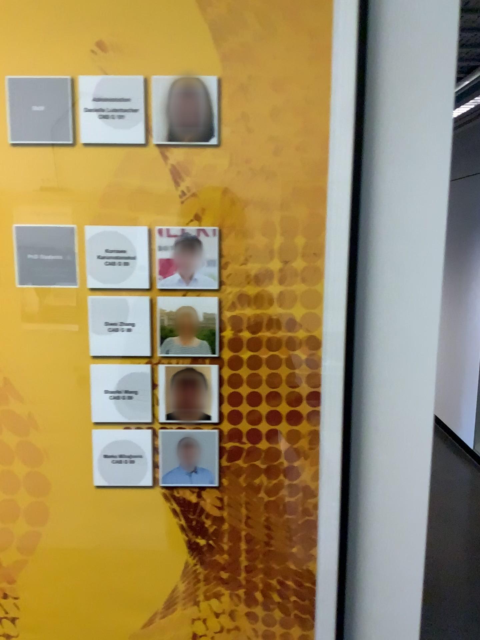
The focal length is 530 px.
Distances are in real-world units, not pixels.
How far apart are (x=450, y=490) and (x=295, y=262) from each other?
3.29 metres

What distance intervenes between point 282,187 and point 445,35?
266 millimetres

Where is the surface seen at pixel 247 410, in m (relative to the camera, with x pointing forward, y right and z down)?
(0.67, 0.01, 0.12)

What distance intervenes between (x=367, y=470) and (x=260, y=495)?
0.15 meters

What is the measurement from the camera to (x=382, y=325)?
68cm

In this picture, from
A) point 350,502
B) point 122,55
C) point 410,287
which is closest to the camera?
point 122,55

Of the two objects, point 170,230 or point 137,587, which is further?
point 137,587

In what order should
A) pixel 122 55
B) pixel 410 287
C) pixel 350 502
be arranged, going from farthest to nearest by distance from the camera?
pixel 350 502 > pixel 410 287 > pixel 122 55

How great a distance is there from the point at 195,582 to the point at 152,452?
189mm

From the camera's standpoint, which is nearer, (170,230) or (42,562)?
(170,230)

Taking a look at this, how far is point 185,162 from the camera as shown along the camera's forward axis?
24.7 inches

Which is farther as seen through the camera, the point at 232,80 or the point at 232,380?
the point at 232,380

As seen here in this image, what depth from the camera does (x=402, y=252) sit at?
0.66 meters

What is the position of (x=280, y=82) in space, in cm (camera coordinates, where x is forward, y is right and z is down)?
(62, 5, -27)

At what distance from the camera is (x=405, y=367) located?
683 millimetres

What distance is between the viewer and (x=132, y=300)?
25.7 inches

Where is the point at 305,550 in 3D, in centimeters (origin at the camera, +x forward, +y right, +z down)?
(70, 9, 31)

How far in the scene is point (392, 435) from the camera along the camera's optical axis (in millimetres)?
694

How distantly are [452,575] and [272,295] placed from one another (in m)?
2.62

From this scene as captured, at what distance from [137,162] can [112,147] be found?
34mm

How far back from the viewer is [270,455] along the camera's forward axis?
2.23 feet

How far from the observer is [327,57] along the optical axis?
0.61 metres

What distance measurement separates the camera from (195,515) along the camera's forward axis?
2.27 ft
